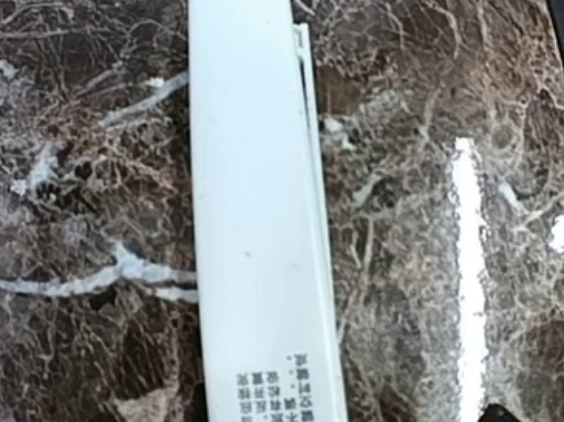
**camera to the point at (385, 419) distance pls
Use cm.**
12.9

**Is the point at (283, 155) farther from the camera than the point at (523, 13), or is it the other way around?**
point at (523, 13)

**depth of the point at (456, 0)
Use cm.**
16.7

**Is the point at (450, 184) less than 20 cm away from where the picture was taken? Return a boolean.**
True

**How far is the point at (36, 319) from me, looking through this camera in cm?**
14.0

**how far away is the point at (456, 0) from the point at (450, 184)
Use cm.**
6.9

